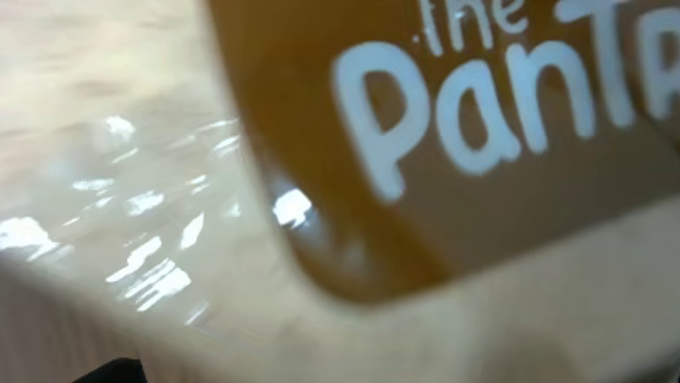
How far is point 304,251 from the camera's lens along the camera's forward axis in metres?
0.048

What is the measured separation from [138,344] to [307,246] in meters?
0.082

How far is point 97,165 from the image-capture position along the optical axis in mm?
51

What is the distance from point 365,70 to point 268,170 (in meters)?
0.012

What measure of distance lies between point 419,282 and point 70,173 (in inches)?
1.31

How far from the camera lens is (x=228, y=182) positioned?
0.158 feet

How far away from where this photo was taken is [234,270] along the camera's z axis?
50mm

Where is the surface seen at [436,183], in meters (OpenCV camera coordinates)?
(0.008, -0.001, 0.048)

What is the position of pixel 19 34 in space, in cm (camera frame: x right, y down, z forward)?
(-2.9, -1.4, 5.1)

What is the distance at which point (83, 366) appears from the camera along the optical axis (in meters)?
0.118

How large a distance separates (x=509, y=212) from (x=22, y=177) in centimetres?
4.5

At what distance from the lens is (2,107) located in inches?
2.04

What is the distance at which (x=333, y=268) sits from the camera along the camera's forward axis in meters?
0.048

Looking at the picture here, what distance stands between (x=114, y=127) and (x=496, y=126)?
0.110 ft

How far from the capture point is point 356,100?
4.7cm

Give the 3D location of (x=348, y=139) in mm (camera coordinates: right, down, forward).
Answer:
(1, -4, 48)

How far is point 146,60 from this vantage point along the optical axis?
0.158ft
